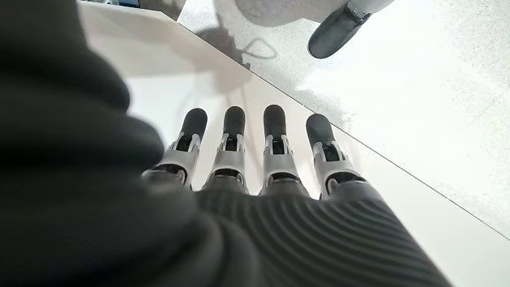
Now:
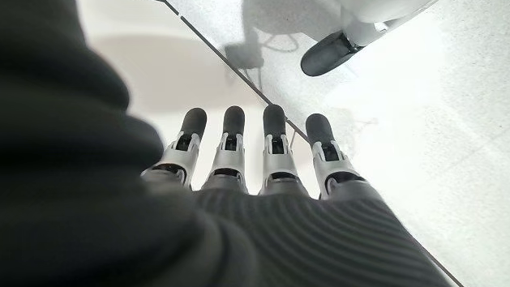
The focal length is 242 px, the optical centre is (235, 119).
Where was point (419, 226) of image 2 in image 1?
[453, 186]
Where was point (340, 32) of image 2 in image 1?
[343, 7]
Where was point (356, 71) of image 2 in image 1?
[363, 44]
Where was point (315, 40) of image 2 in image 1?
[317, 22]
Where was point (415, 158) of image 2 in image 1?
[437, 119]
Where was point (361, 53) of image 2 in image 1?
[366, 25]
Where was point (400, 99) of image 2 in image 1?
[412, 63]
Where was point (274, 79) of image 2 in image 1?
[282, 68]
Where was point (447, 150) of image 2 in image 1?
[467, 105]
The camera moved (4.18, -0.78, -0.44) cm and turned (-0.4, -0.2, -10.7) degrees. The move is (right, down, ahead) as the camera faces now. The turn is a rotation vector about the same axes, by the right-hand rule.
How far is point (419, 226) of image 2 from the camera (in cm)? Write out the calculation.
Same point in image 1: (453, 186)
Lens distortion: small
Without the rotation = (453, 186) rotated by (0.4, 0.2, 10.7) degrees = (438, 224)
Disparity in x = 438 - 419 = 19 px
Pixels from centre = 438 - 235 = 203 px
Depth = (focal length * move right - pixels from centre * move ahead) / disparity = (242 * 4.18 - 203 * (-0.44)) / 19 = (1011.56 - (-89.32)) / 19 = 1100.88 / 19 = 57.9 cm
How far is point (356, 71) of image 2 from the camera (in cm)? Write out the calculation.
Same point in image 1: (363, 44)
Lens distortion: small
Without the rotation = (363, 44) rotated by (0.4, 0.2, 10.7) degrees = (376, 67)
Disparity in x = 376 - 356 = 20 px
Pixels from centre = 376 - 235 = 141 px
Depth = (focal length * move right - pixels from centre * move ahead) / disparity = (242 * 4.18 - 141 * (-0.44)) / 20 = (1011.56 - (-62.04)) / 20 = 1073.6 / 20 = 53.7 cm
